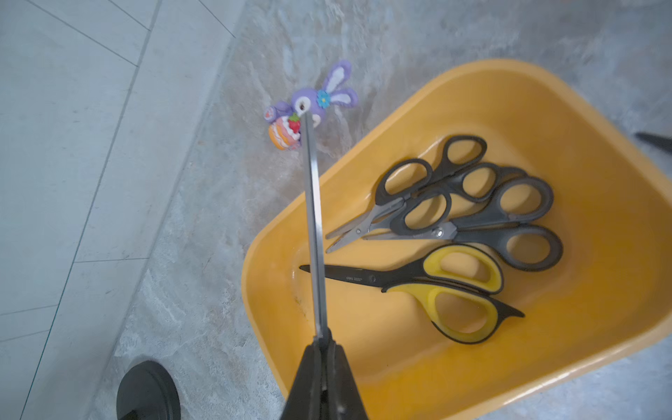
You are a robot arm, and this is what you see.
The camera's distance to pixel x=120, y=324 comes out to 36.7 centimetres.
In this image, the depth of pixel x=235, y=172 is roughly 27.6 centimetres.
Out of pixel x=342, y=382 and pixel x=475, y=301, closest to the camera is pixel x=342, y=382.
